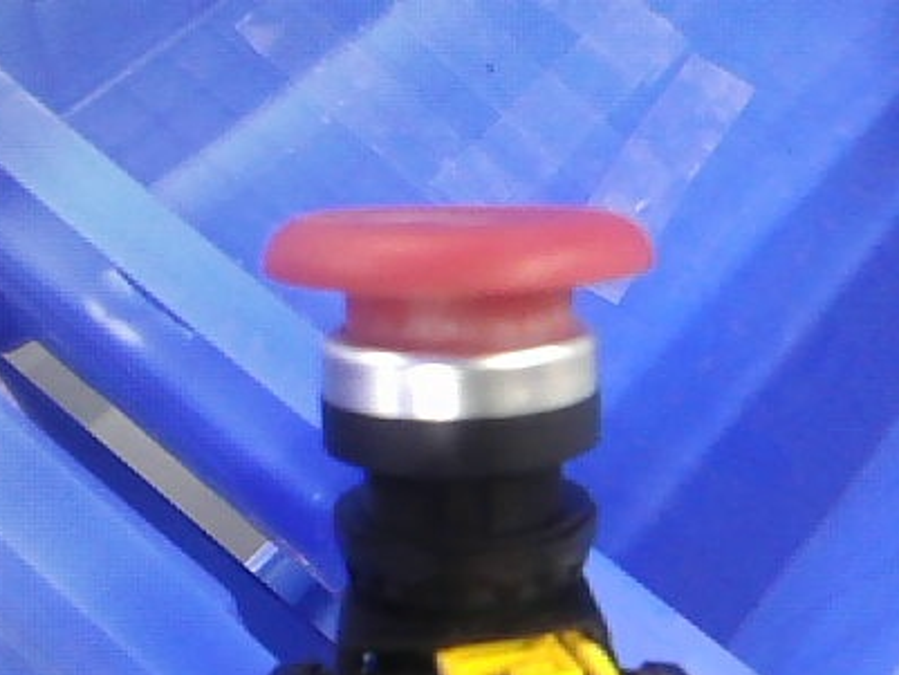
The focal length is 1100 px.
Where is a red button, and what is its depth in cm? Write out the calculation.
Location: (436, 279)
Edges: (285, 281), (599, 281)
Size in pixels = 599 − 285 = 314 px
True size ≈ 3.2 cm
Distance = focal length × true size ÷ size in pixels = 1100 × 3.2 ÷ 314 = 11.2 cm
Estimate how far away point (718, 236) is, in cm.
42.3
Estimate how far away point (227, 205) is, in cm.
39.2
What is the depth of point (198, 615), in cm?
18.6
